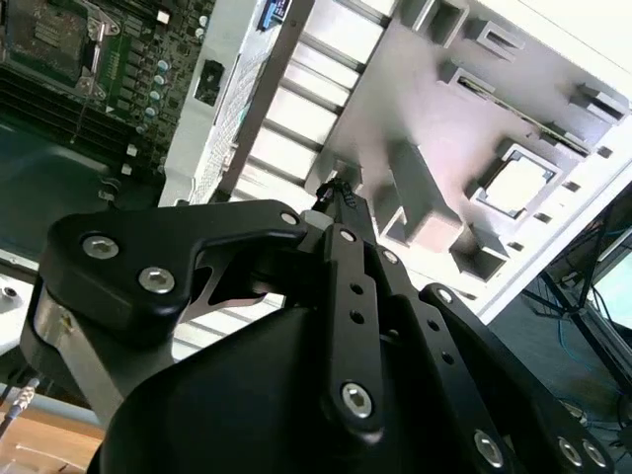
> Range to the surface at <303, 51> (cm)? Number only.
32.6
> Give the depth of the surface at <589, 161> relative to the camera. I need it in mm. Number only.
366
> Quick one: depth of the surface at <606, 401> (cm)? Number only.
182.3
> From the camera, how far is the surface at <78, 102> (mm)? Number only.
334
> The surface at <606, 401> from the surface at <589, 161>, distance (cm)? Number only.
202.6
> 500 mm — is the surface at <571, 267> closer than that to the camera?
No
